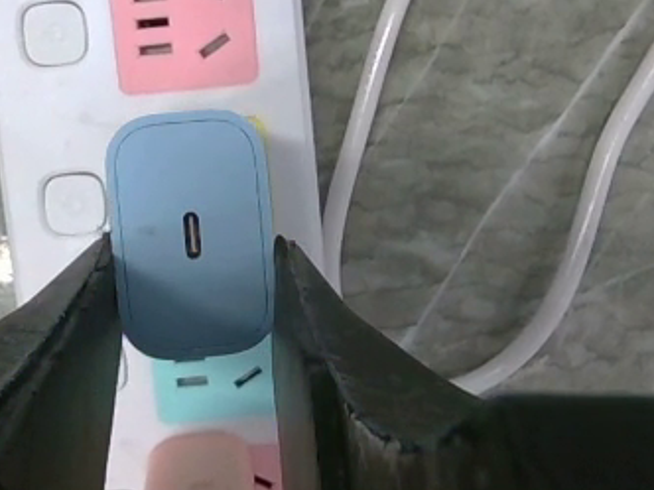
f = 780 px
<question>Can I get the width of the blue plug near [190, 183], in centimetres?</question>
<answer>2.7 cm</answer>
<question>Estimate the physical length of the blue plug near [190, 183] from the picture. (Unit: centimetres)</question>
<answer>4.3 cm</answer>
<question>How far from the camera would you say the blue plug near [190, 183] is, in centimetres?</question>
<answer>13.1 cm</answer>
